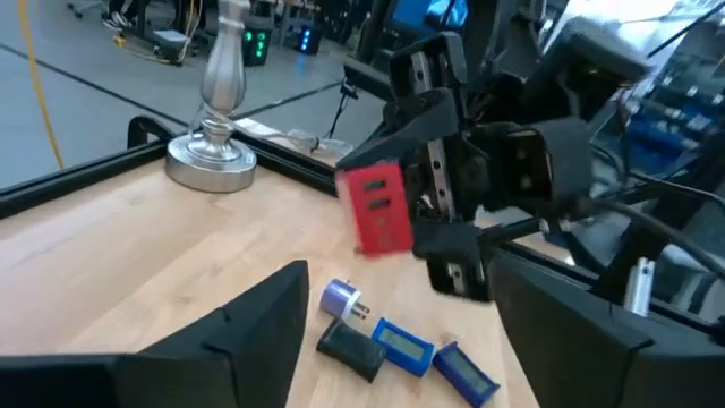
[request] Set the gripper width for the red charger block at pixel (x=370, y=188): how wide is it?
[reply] Maybe 2.9 centimeters.
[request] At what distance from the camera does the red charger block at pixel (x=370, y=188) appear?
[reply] Somewhere near 18.5 centimeters.
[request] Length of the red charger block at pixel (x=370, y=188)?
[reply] around 4.6 centimeters
